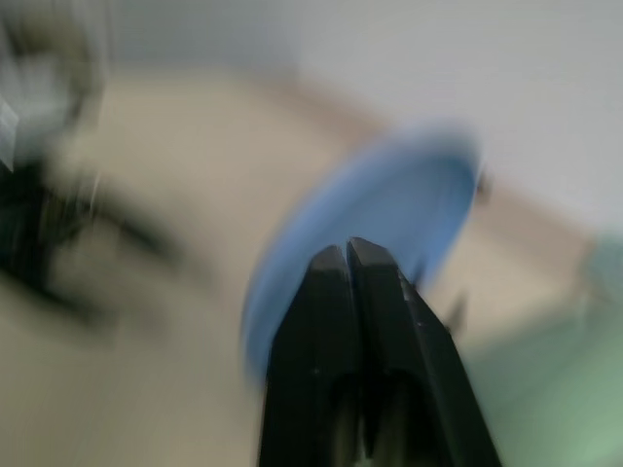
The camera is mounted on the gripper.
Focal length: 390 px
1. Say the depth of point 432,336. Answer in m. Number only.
0.063
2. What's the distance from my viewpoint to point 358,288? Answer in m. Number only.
0.073
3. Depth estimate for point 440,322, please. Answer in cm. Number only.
6.6
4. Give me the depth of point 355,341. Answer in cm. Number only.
6.3
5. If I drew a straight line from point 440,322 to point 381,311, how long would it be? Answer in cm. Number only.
1.1
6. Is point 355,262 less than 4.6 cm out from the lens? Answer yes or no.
no
